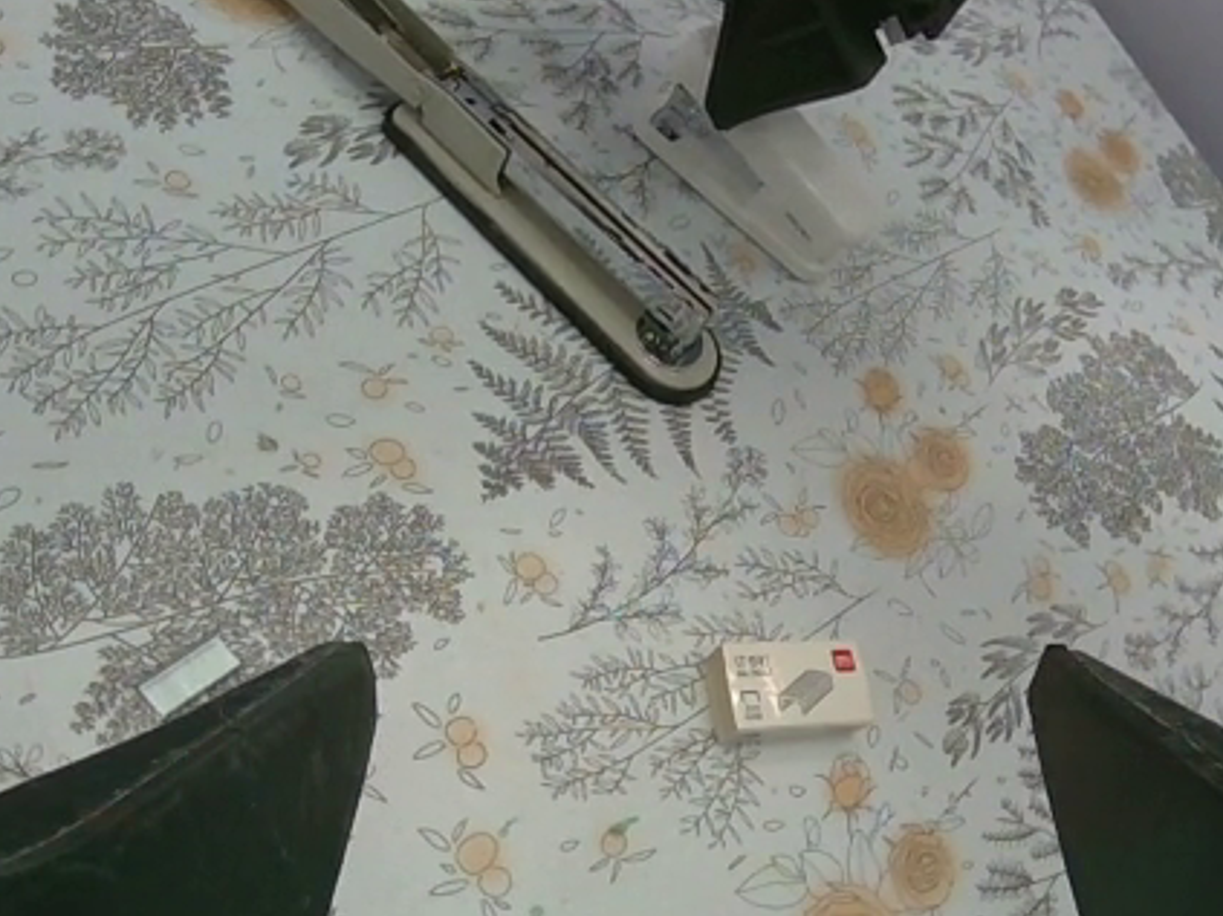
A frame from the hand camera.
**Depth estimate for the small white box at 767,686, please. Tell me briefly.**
Close to 38.0 cm.

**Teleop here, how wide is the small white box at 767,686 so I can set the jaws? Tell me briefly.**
About 3.1 cm.

